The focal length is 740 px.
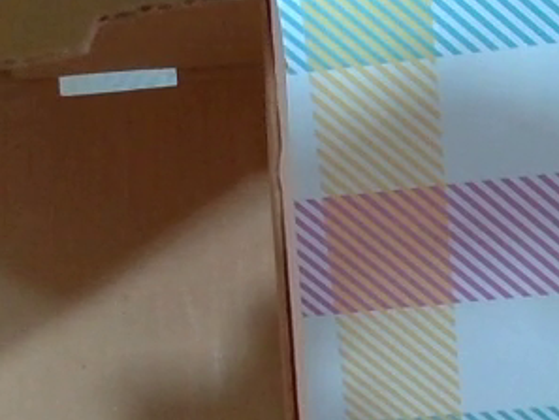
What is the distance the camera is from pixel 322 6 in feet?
1.680

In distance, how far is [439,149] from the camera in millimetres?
522

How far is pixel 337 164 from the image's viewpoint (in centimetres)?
52.9

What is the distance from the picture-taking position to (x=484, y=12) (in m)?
0.504

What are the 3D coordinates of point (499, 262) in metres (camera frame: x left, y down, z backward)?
(-0.159, 0.038, -0.531)

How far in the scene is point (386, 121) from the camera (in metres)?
0.521

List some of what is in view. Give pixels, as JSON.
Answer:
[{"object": "upright card wall", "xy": [283, 274]}]

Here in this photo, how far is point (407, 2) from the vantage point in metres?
0.507

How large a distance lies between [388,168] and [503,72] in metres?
0.101

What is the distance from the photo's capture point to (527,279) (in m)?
0.532

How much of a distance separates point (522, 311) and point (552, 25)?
20.1 cm

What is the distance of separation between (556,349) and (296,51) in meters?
0.287

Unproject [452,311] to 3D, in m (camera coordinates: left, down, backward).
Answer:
(-0.127, 0.075, -0.540)

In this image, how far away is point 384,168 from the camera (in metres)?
0.527
